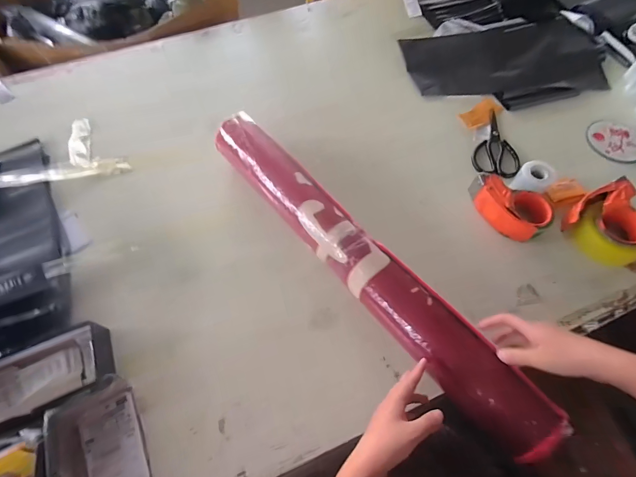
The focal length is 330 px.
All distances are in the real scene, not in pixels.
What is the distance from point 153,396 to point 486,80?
106.1cm

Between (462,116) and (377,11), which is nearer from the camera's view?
(462,116)

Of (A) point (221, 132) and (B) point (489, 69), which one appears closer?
(A) point (221, 132)

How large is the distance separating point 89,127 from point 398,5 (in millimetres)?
1004

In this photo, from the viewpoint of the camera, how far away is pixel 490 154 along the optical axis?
2.566ft

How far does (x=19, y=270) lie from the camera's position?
2.027 feet

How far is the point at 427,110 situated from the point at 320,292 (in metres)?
0.563

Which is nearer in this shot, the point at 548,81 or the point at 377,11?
the point at 548,81

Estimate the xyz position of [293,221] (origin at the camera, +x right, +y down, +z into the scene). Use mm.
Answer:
(-47, -33, 639)

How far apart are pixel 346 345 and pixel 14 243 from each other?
2.263 feet

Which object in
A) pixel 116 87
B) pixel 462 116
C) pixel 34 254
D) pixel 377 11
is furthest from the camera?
pixel 377 11

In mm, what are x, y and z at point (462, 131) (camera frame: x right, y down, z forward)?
(359, -265, 815)

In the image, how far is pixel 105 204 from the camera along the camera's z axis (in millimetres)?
736

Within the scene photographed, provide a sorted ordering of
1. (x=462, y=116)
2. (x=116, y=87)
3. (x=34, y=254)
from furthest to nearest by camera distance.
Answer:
(x=116, y=87) → (x=462, y=116) → (x=34, y=254)

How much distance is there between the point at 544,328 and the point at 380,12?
1.051 metres

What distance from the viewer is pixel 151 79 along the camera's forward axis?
95.5 centimetres

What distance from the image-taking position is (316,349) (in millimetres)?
575

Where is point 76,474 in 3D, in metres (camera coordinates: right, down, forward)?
(-0.351, 0.345, 0.478)

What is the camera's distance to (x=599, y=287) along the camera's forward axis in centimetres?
60.8

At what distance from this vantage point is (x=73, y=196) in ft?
2.443

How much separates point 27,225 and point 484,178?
3.146 feet

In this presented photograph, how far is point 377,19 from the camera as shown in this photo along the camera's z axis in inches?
40.85

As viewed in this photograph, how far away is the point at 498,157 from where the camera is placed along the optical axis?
77.2 cm
